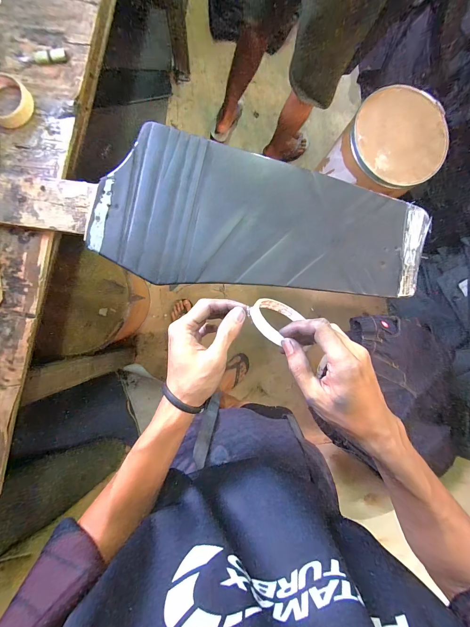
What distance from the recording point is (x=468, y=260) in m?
1.197

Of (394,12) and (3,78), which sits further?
(394,12)

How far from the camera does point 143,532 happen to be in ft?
0.893

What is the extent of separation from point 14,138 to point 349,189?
630 millimetres

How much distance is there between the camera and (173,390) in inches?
11.44

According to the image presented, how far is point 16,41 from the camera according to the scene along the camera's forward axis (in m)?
0.505

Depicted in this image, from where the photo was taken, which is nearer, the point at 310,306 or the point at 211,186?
the point at 211,186

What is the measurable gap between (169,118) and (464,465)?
2018mm

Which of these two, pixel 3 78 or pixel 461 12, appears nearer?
pixel 3 78

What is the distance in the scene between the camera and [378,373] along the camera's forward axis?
0.883m

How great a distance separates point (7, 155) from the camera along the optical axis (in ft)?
1.639

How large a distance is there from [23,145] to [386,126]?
3.452ft

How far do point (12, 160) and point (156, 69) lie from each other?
1186 millimetres

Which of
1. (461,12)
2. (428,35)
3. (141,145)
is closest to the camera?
(141,145)

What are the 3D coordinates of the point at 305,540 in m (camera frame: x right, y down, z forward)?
(0.074, 0.236, 0.284)

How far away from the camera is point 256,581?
9.29 inches

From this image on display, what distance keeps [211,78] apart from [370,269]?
1.491 meters

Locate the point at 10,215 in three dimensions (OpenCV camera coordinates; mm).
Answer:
(-392, -171, 473)

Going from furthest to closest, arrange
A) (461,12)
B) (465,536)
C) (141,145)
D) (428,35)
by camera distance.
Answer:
(428,35) > (461,12) > (141,145) > (465,536)

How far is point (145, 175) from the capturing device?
0.472m

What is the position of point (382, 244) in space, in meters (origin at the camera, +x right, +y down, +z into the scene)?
(0.275, -0.129, 0.508)

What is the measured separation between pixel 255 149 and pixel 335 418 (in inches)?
59.28

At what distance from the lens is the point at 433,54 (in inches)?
46.96
